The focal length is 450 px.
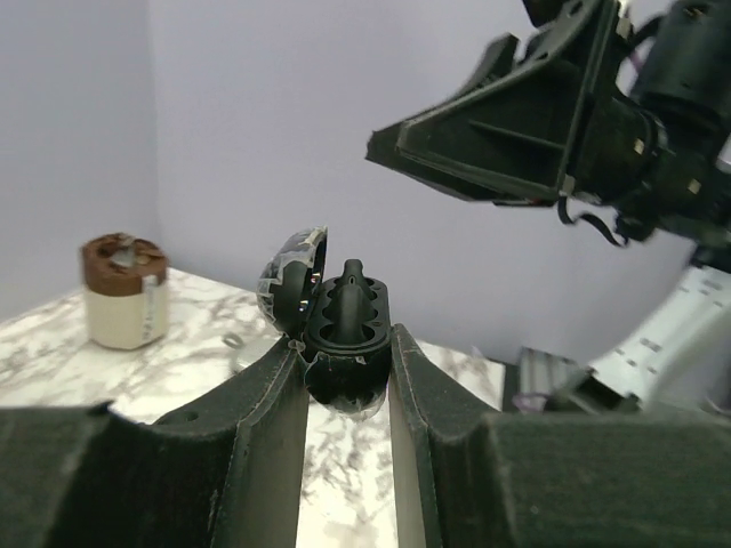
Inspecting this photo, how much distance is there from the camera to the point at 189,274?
86.4 centimetres

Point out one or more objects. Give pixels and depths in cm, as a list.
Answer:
- case (348, 331): 11.5 cm

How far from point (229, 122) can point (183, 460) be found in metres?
0.824

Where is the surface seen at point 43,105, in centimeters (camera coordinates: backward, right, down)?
(-62.7, -46.0, -24.7)

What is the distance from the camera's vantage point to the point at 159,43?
0.767m

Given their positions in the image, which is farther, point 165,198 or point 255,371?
point 165,198

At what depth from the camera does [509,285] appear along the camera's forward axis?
73.4cm

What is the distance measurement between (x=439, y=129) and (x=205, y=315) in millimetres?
625

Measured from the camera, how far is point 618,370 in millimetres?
436

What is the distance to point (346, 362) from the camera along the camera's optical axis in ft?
0.358

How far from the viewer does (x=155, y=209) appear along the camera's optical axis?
89.3cm

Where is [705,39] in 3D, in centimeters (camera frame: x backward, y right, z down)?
(-25.0, 19.0, -13.6)

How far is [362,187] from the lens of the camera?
750mm

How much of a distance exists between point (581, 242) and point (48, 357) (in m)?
0.772

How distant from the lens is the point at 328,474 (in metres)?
0.482

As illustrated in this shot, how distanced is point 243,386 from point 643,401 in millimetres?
441

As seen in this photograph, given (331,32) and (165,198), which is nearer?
(331,32)

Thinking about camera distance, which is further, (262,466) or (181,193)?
(181,193)
